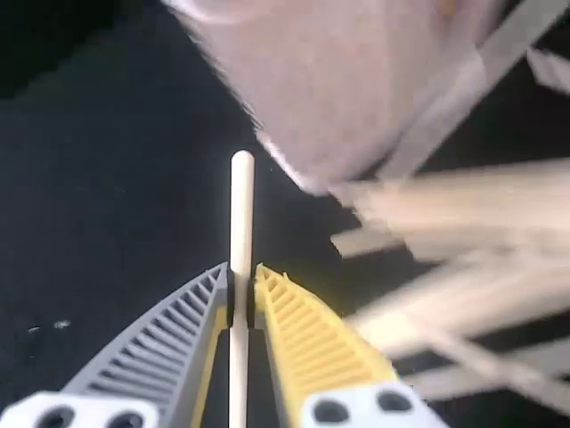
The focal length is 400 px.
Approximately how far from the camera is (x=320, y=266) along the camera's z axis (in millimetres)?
256

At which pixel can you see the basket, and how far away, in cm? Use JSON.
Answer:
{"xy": [356, 80], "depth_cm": 19.3}

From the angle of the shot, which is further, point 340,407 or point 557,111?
point 557,111

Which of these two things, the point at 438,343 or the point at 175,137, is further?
the point at 175,137

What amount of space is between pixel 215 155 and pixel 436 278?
18.3 cm

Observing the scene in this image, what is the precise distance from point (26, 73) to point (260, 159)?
0.33 m

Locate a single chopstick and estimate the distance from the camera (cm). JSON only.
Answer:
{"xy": [241, 201], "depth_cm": 13.1}

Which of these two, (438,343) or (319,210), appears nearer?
(438,343)

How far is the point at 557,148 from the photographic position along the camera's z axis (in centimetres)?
23.9

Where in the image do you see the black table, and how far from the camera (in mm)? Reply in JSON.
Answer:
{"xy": [108, 178], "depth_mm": 350}

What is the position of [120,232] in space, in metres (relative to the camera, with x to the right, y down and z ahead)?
(-0.122, 0.018, 0.322)

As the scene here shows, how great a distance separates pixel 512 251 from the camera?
0.22 metres

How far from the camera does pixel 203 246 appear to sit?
0.29 m

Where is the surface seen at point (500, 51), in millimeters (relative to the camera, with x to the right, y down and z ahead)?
(150, -104, 269)

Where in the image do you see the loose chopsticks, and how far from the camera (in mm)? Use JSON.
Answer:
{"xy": [463, 215], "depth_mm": 237}

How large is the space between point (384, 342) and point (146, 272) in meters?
0.17

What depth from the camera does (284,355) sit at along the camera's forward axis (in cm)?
9.2

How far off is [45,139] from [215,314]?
372mm

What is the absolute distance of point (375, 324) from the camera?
232mm

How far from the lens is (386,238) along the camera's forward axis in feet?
0.81

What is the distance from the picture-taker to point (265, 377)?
9.52 inches
